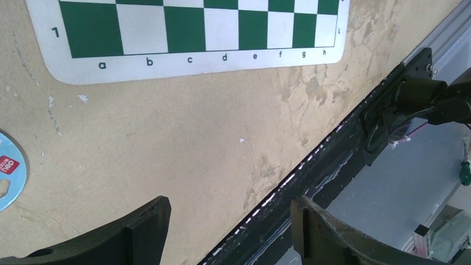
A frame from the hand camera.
Input: Looking at the image, how far left or right of the fingertips is the board at (111, 41)?
Output: Left 10.0 centimetres.
Input: What's the distance from my viewpoint to the board at (111, 41)?
Output: 21.4 centimetres.
